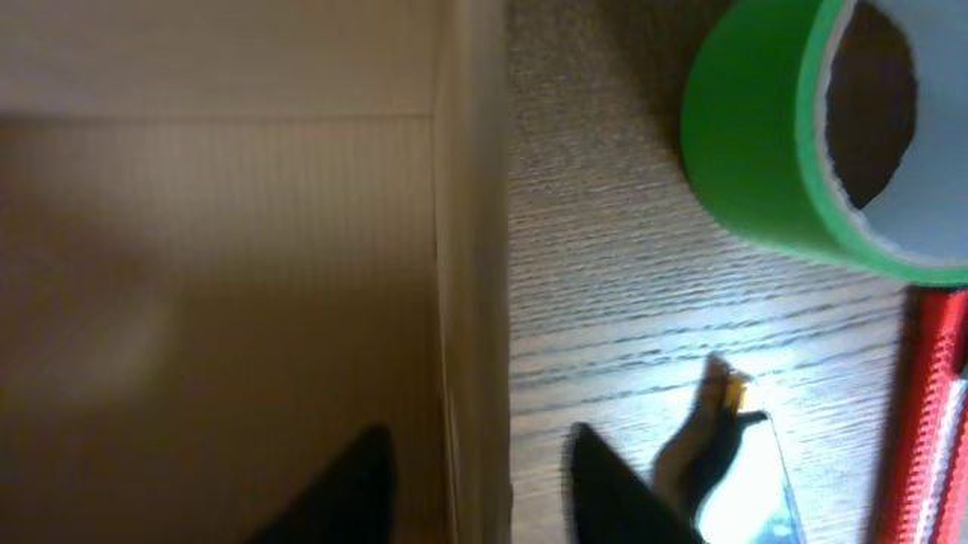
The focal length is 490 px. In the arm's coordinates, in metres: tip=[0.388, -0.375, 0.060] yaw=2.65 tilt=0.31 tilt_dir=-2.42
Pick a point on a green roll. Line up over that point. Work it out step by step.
Green roll: at (767, 186)
Spot straight below the gripper: (461, 346)
Offset right in the image ≈ 0.072 m
Offset up in the image ≈ 0.051 m
Image right, in the arm's axes = (cos(yaw), sin(yaw)) = (cos(2.65), sin(2.65)) = (-0.882, 0.472)
Image up, in the arm's axes = (-sin(yaw), cos(yaw)) = (-0.472, -0.882)
Move = offset right × image right + offset up × image up = 0.072 × (-0.882, 0.472) + 0.051 × (-0.472, -0.882) = (-0.088, -0.011) m
New position = tip + move = (0.388, -0.375) + (-0.088, -0.011) = (0.300, -0.386) m
Length of the move = √((-0.088)² + (-0.011)²) = 0.089 m
Lined up to begin with (within 0.02 m)? 0.089 ≥ 0.02, so no
